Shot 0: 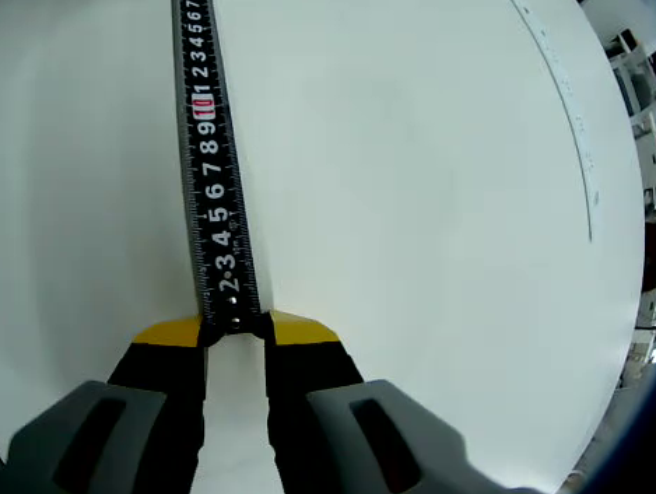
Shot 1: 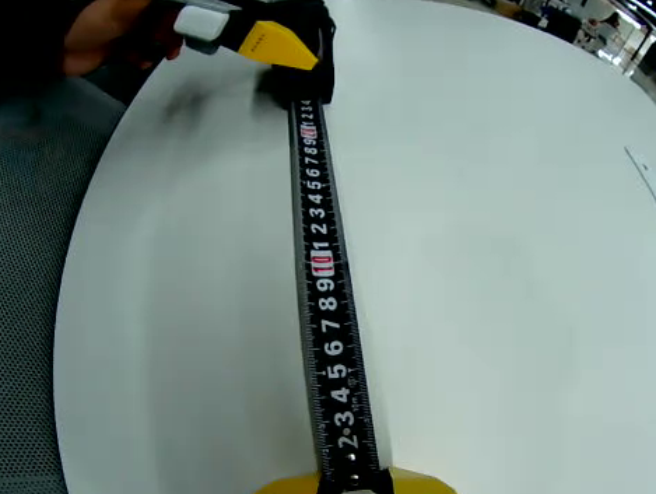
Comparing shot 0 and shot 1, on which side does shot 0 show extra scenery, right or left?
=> right
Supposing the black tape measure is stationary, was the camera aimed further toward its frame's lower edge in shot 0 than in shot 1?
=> yes
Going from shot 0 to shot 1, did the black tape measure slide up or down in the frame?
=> down
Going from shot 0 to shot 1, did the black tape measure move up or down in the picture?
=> down
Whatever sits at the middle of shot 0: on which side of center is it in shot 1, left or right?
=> right
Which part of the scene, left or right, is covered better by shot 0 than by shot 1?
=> right
